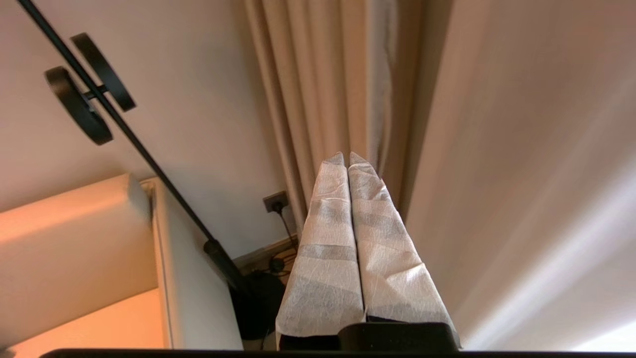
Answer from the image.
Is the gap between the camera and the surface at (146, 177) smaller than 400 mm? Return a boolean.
False

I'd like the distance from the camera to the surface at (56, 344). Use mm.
About 941 mm

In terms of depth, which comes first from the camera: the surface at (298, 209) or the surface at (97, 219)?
The surface at (97, 219)

